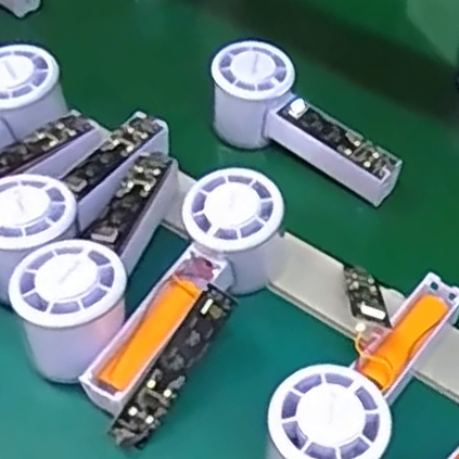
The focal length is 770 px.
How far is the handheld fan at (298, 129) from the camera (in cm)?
53.7
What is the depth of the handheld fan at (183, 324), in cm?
43.2
